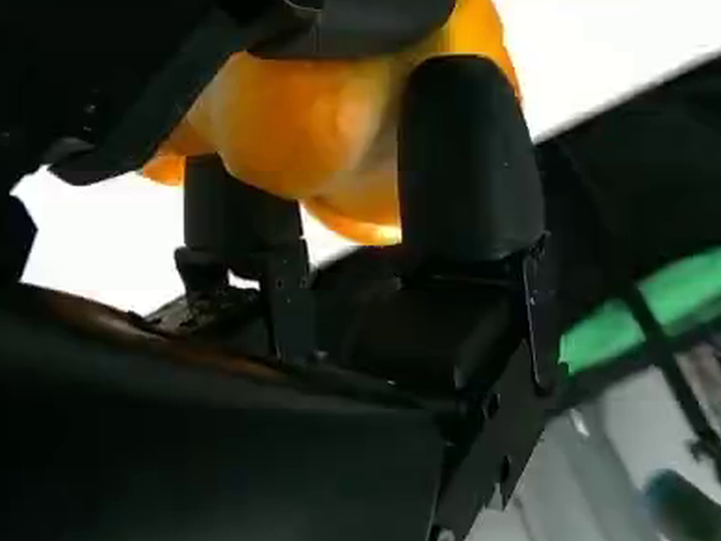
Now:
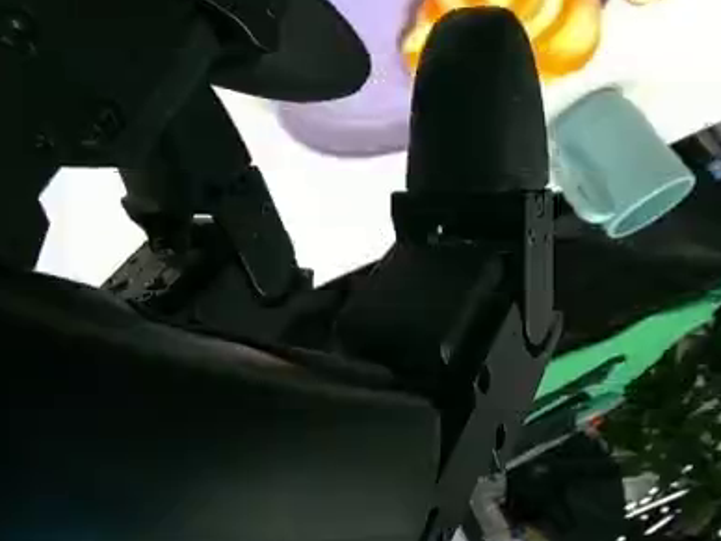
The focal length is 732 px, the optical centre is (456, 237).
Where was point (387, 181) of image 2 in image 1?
[584, 19]
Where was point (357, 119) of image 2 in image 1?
out of view
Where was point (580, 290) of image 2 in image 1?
out of view
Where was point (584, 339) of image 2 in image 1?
out of view
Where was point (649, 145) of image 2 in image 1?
out of view
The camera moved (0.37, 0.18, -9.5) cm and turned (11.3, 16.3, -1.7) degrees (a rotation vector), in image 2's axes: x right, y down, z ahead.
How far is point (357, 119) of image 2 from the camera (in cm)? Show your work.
In image 1: out of view, so can't triangulate
Depth ≈ 39.4 cm
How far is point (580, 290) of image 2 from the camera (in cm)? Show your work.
In image 1: out of view, so can't triangulate
Depth ≈ 105.1 cm
